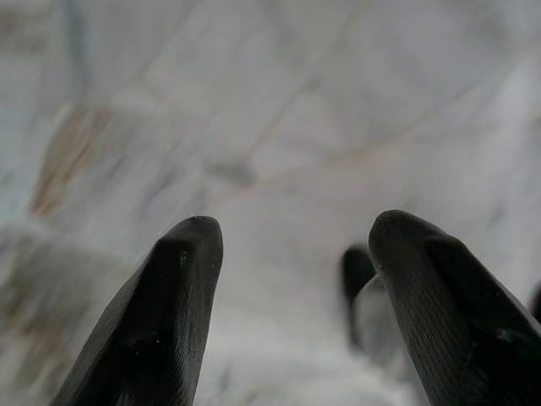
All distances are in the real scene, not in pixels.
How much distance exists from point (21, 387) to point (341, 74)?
1.02m

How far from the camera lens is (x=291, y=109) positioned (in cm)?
75.3

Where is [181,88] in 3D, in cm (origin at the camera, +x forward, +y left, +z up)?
(78.5, 21.3, 26.4)

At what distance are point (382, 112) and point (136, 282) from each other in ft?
2.52

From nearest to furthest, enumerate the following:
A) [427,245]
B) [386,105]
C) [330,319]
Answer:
1. [427,245]
2. [330,319]
3. [386,105]

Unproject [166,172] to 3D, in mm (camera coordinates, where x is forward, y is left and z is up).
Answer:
(761, 237, 68)

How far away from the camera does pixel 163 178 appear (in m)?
0.76

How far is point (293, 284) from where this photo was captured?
0.67m

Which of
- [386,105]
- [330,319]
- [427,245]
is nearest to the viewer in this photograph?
[427,245]

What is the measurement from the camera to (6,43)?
2.852ft

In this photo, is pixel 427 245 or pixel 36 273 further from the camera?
pixel 36 273

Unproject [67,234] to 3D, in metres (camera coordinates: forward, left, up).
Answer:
(0.790, 0.478, -0.071)

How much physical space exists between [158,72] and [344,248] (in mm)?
577

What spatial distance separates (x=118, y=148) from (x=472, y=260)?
833 millimetres

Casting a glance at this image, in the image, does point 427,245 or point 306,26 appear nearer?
point 427,245

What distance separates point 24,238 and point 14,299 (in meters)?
0.14

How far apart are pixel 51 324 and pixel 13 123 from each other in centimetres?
49.6

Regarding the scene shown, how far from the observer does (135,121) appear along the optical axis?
2.593ft

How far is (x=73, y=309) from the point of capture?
780 millimetres

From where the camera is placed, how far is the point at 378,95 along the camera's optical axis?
2.501 feet

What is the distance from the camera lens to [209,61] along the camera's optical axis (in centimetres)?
78.6

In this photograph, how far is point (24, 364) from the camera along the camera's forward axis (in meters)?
0.79

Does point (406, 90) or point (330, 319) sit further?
point (406, 90)
